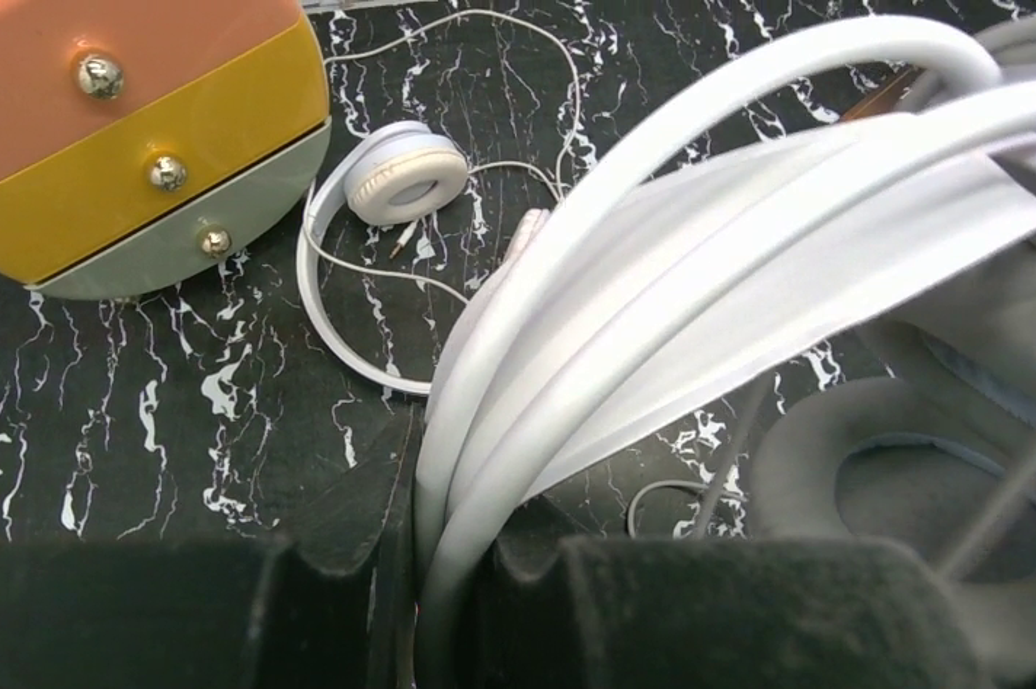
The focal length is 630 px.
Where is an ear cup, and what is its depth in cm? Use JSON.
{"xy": [408, 178], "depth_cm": 44.1}
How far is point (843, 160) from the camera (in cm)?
7.5
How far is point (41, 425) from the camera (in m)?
0.453
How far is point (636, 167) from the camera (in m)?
0.084
